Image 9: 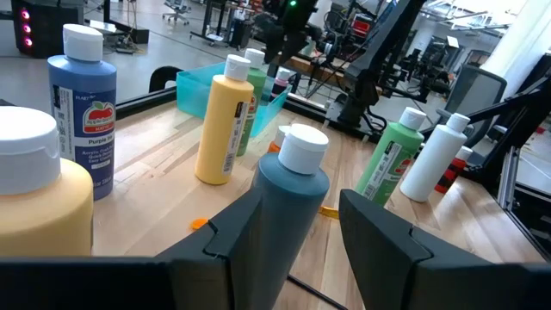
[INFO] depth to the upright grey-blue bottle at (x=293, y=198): 0.169m.
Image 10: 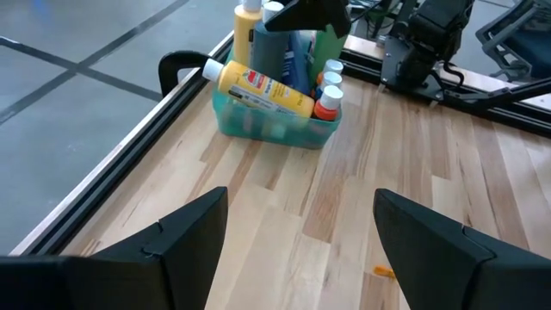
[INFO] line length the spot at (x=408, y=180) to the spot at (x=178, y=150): 0.346m.
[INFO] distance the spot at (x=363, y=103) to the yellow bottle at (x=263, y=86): 0.245m.
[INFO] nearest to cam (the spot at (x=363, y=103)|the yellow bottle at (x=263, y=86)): The yellow bottle at (x=263, y=86).
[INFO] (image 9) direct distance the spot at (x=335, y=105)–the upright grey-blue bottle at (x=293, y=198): 0.754m.
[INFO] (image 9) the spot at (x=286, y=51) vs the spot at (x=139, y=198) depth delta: 0.207m.
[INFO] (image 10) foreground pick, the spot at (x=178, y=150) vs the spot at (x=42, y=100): The spot at (x=178, y=150).
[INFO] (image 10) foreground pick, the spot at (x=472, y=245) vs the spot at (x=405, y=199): The spot at (x=472, y=245).
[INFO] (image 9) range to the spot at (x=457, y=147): 0.480m.
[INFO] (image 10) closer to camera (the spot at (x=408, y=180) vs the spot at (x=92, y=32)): The spot at (x=408, y=180).
